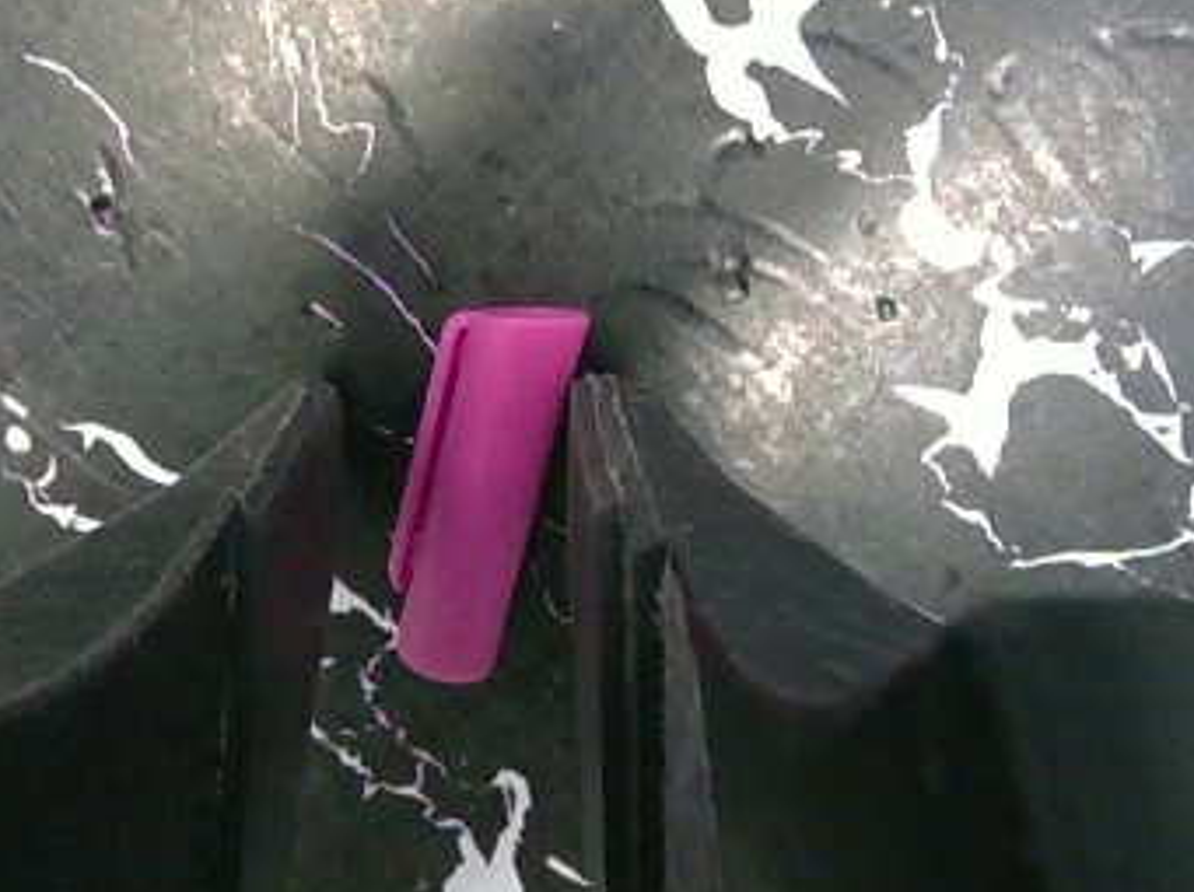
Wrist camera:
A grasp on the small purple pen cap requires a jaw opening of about 0.5 inches.
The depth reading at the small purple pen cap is 5.6 inches.
